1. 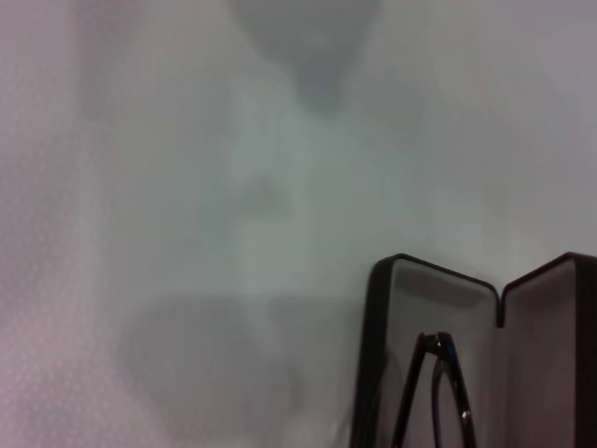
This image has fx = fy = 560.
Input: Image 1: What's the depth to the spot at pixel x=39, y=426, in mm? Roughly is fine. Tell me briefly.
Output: I'd estimate 155 millimetres.
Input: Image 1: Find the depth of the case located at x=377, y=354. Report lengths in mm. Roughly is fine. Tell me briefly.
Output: Around 212 millimetres.
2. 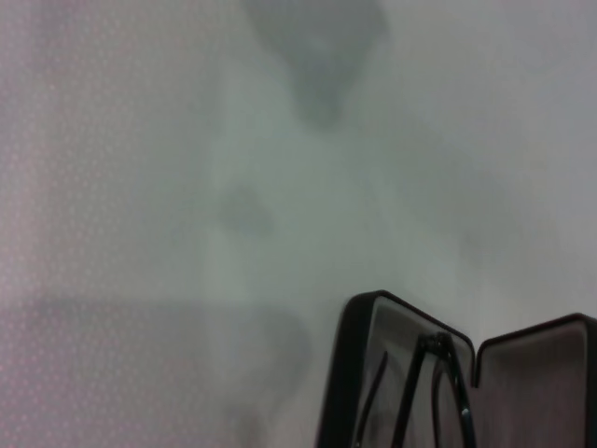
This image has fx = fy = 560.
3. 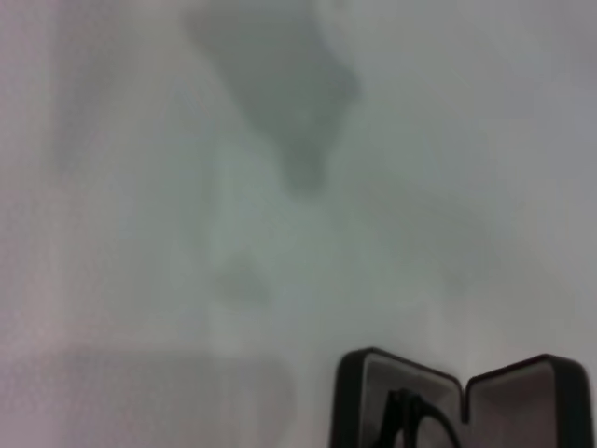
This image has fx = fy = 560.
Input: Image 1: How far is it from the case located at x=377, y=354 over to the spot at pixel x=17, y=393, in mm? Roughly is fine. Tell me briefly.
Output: roughly 120 millimetres
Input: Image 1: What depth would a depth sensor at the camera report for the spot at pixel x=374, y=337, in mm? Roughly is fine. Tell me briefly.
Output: 215 millimetres, roughly.
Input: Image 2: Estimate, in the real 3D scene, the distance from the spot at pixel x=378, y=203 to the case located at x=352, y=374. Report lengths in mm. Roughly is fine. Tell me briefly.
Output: Approximately 67 millimetres.
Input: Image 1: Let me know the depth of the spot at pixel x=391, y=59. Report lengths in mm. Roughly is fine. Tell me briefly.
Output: 259 millimetres, roughly.
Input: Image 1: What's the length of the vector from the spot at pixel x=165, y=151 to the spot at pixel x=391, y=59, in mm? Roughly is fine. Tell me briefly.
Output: I'd say 121 millimetres.
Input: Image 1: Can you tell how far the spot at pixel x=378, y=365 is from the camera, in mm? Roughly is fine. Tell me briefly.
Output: Roughly 210 millimetres.
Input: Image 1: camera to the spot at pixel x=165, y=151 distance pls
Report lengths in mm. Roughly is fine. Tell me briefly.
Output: Roughly 190 millimetres from the viewpoint.
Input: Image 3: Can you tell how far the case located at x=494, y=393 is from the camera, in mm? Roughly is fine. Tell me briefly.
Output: Roughly 223 millimetres from the viewpoint.
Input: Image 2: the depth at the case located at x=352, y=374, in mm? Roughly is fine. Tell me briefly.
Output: The camera is 179 millimetres from the case located at x=352, y=374.
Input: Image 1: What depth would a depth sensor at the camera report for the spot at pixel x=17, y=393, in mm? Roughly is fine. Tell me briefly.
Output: It's roughly 153 millimetres from the lens.
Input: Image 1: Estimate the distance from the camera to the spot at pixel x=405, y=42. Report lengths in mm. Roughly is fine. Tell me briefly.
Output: About 266 millimetres.
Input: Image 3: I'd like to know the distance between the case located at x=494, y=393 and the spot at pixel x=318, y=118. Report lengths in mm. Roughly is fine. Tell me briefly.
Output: Roughly 130 millimetres in a straight line.
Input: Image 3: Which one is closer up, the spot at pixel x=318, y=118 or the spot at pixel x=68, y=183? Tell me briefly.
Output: The spot at pixel x=68, y=183, it seems.
